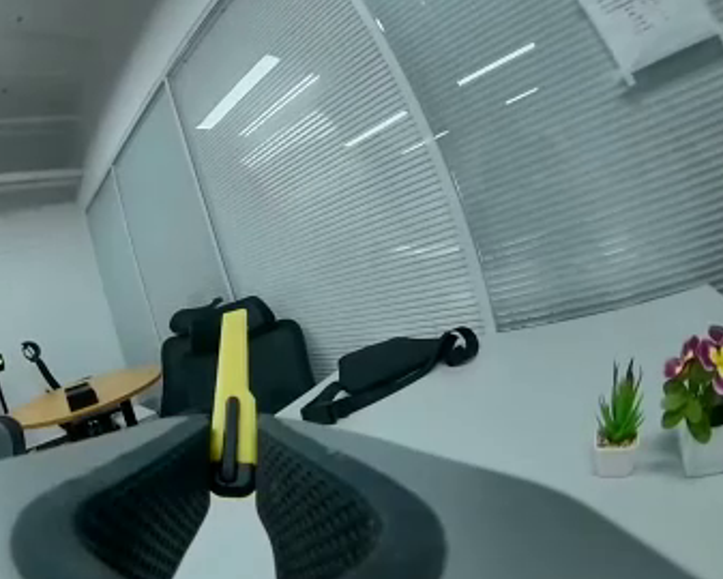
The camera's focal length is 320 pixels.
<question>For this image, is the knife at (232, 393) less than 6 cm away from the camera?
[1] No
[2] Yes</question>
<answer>1</answer>
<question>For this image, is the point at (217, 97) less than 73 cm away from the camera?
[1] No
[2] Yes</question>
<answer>1</answer>
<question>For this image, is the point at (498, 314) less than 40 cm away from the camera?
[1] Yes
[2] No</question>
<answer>2</answer>
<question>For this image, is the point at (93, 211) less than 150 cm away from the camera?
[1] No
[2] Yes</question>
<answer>1</answer>
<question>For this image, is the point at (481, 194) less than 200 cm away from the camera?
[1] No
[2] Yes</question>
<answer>2</answer>
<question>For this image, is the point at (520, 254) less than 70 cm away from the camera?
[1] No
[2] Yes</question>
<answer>1</answer>
